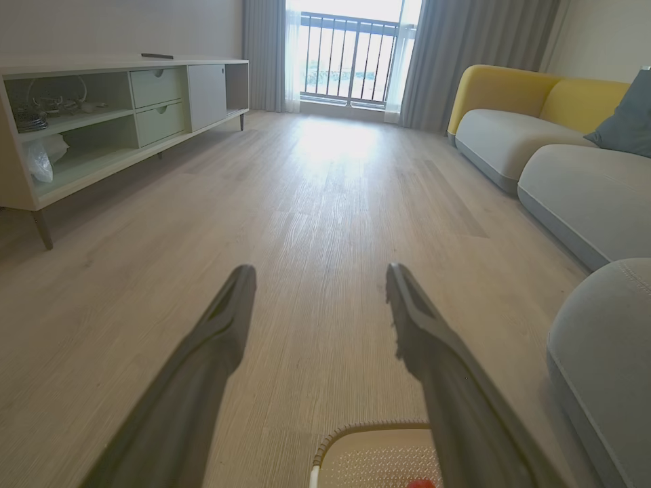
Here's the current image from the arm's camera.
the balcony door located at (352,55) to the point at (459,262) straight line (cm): 288
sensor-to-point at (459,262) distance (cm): 115
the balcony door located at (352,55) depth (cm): 325
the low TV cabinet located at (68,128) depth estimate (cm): 98
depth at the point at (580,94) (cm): 200
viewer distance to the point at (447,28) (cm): 293
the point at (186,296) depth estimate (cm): 88
